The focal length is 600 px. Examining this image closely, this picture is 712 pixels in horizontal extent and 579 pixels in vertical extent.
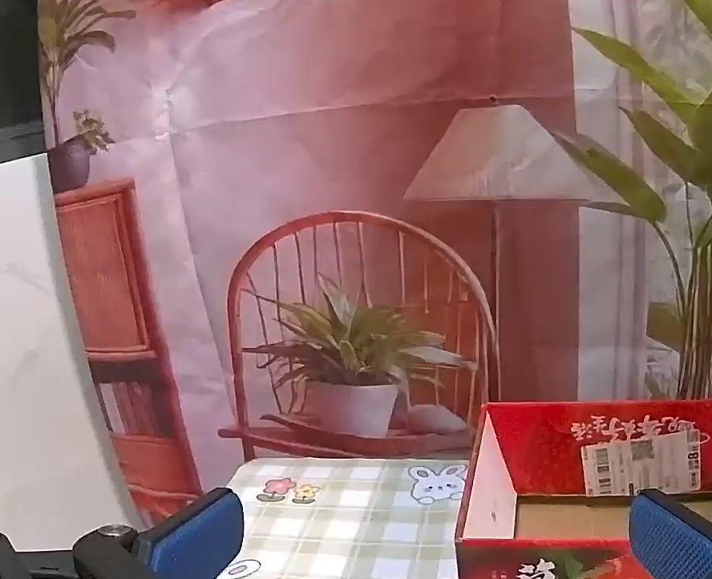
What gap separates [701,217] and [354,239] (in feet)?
1.444

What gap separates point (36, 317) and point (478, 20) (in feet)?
3.131

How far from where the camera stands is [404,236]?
76.6 cm

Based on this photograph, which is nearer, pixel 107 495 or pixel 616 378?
pixel 616 378

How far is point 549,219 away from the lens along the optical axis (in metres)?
0.703

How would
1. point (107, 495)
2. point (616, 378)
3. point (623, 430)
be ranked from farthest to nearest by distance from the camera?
1. point (107, 495)
2. point (616, 378)
3. point (623, 430)

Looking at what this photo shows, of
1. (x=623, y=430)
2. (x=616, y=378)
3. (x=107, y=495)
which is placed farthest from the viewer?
(x=107, y=495)

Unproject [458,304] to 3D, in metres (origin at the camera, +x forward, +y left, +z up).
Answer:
(0.773, -0.131, -0.019)

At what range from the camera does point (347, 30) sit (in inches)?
27.65

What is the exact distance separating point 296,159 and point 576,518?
0.548 meters

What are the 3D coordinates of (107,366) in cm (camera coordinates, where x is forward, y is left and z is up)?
(96.9, 42.8, -12.1)

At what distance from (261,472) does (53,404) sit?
60.7 centimetres

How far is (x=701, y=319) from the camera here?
67.3 centimetres

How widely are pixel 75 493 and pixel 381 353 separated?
0.786 meters

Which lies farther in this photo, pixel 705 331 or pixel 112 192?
pixel 112 192

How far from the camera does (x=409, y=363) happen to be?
0.818 metres

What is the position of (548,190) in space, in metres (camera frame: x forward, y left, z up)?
(0.693, -0.226, 0.122)

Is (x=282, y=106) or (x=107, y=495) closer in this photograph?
(x=282, y=106)

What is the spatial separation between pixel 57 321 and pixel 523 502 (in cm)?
95.4

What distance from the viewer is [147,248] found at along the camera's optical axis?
2.862ft

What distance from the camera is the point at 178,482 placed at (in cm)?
99.7

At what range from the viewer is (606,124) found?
648mm

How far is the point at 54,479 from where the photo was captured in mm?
1103
